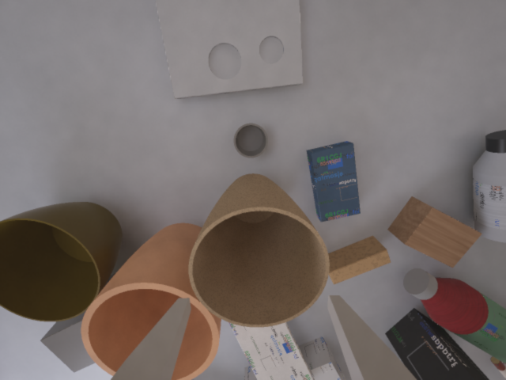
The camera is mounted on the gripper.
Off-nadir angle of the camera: 18°
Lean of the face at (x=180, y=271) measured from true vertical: 1°
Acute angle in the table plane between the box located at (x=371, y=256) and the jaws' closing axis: 23°
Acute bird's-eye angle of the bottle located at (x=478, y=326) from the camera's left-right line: 33°
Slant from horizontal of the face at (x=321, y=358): 90°
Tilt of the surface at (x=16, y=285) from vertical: 6°
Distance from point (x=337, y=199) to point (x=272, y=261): 9 cm
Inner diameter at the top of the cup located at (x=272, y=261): 8 cm
